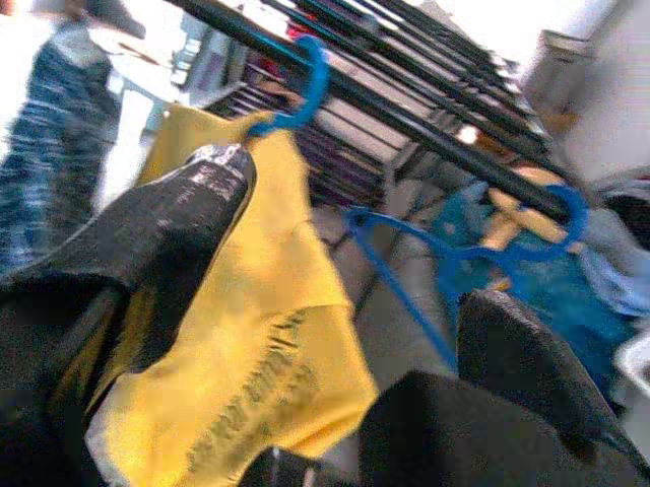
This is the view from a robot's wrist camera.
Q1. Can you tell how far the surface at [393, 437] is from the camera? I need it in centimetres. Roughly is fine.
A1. The surface at [393, 437] sits about 5 cm away.

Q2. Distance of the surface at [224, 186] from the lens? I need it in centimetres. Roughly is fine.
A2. Approximately 8 cm.

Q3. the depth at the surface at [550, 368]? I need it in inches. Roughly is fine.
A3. Looks like 3 in.

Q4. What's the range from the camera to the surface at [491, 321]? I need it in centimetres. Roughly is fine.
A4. Maybe 9 cm.

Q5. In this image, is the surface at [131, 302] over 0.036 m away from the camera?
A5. yes

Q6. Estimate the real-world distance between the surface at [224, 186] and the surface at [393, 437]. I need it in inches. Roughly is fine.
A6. Roughly 2 in in a straight line.

